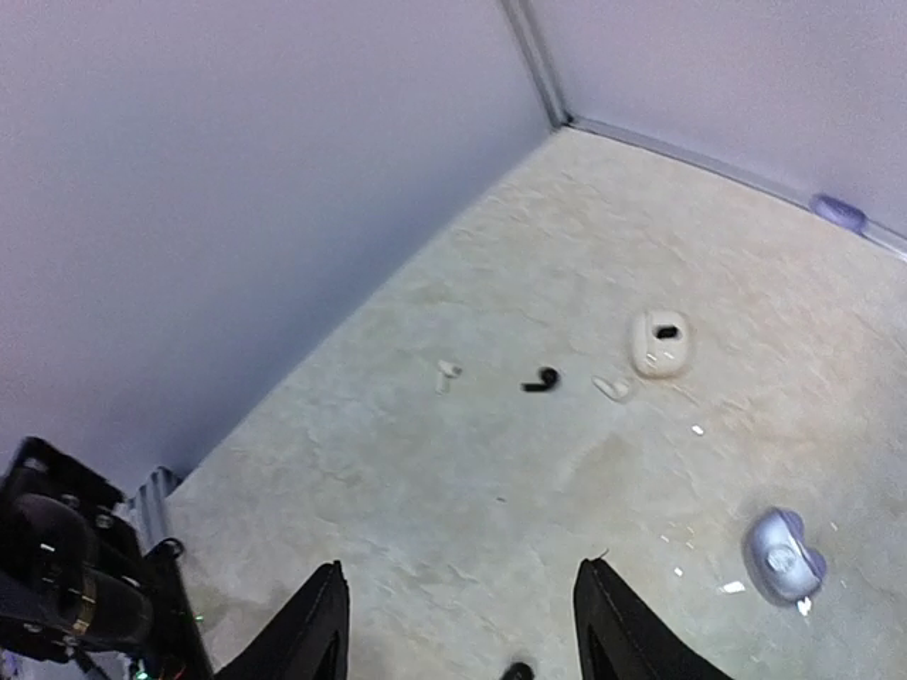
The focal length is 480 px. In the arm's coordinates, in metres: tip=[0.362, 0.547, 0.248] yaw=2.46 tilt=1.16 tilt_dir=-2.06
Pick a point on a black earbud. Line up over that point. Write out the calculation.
Black earbud: at (549, 376)
Spot straight below the gripper: (613, 631)
Gap right in the picture: about -0.018 m
Gap up in the picture: about 0.199 m
Picture right, in the arm's axes = (cos(yaw), sin(yaw)) = (cos(2.46), sin(2.46)) = (-0.777, 0.630)
Picture up, in the arm's axes = (-sin(yaw), cos(yaw)) = (-0.630, -0.777)
Move = gap right * picture right + gap up * picture up = -0.018 * (-0.777, 0.630) + 0.199 * (-0.630, -0.777) = (-0.111, -0.166) m
Goal = tip + move = (0.362, 0.547) + (-0.111, -0.166) = (0.251, 0.381) m
Length of the move = sqrt((-0.111)^2 + (-0.166)^2) = 0.200 m
Already lined up (within 0.02 m)? 0.200 >= 0.02, so no
